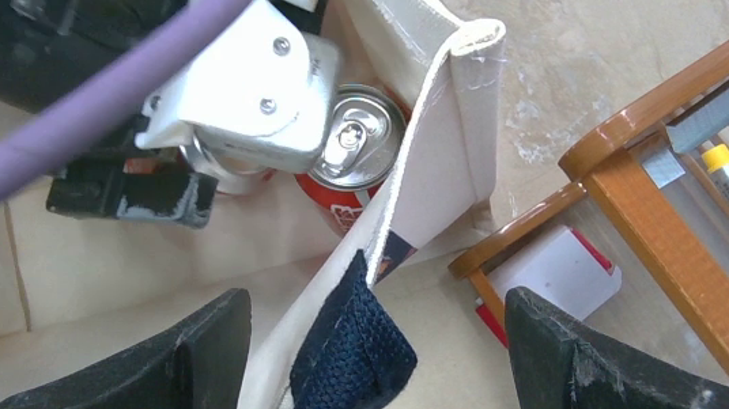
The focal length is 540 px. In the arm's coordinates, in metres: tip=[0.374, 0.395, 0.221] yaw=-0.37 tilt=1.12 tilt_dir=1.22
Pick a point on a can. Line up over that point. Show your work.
Can: pixel (367, 124)
Spot straight below the gripper: (377, 297)
Error right in the picture ~ -0.009 m
Error up in the picture ~ 0.094 m
Picture right, in the arm's axes = (cos(yaw), sin(yaw)) = (cos(-0.37), sin(-0.37)) = (0.932, -0.362)
Picture up, in the arm's axes = (-sin(yaw), cos(yaw)) = (0.362, 0.932)
Move = error right * picture right + error up * picture up = -0.009 * (0.932, -0.362) + 0.094 * (0.362, 0.932) = (0.026, 0.091) m
New position = tip + move = (0.374, 0.395) + (0.026, 0.091) = (0.400, 0.486) m
Length of the move = sqrt(0.026**2 + 0.091**2) = 0.095 m
Lined up before the move (within 0.02 m)? 0.095 >= 0.02, so no
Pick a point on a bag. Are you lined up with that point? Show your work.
Bag: pixel (41, 291)
Spot straight below the gripper: (377, 297)
Error right in the picture ~ -0.241 m
Error up in the picture ~ 0.030 m
Picture right, in the arm's axes = (cos(yaw), sin(yaw)) = (cos(-0.37), sin(-0.37)) = (0.932, -0.362)
Picture up, in the arm's axes = (-sin(yaw), cos(yaw)) = (0.362, 0.932)
Move = error right * picture right + error up * picture up = -0.241 * (0.932, -0.362) + 0.030 * (0.362, 0.932) = (-0.214, 0.115) m
New position = tip + move = (0.374, 0.395) + (-0.214, 0.115) = (0.160, 0.510) m
Length of the move = sqrt((-0.214)**2 + 0.115**2) = 0.243 m
Lined up (within 0.02 m)? 0.243 >= 0.02, so no
